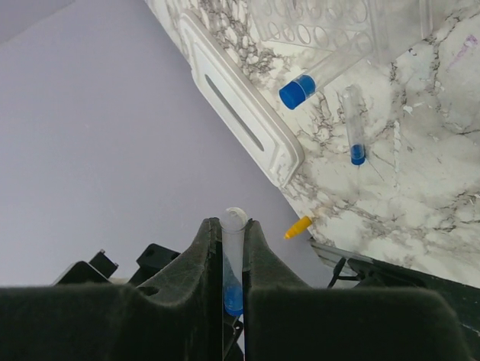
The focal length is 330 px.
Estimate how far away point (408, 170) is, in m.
0.278
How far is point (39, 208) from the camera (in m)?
0.694
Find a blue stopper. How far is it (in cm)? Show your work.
Pixel: (299, 89)
Opposite edges: (283, 102), (312, 79)
Span in the image = sqrt((312 - 283)^2 + (102 - 79)^2) = 37 px
Real span: about 1.9 cm
Distance from the camera = focal length * real span / span in the image = 330 * 1.9 / 37 = 16.9 cm
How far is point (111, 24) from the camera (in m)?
0.739
